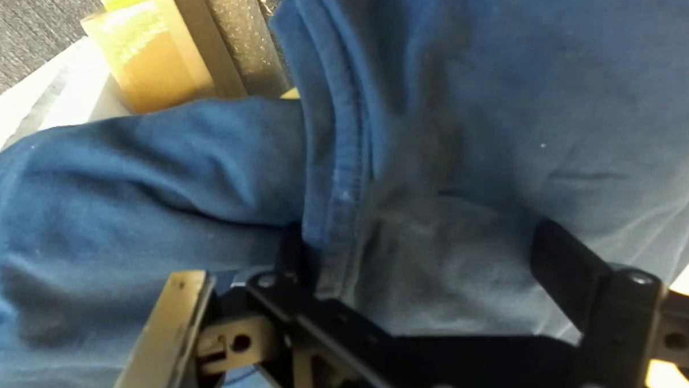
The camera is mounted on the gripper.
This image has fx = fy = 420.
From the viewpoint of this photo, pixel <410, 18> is 5.4 in away.
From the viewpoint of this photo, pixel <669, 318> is 4.4 in away.
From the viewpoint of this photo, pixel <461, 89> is 5.4 in away.
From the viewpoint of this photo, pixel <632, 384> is 2.8 in away.
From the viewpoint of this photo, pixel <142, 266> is 5.7 in away.
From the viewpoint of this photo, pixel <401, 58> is 5.3 in away.
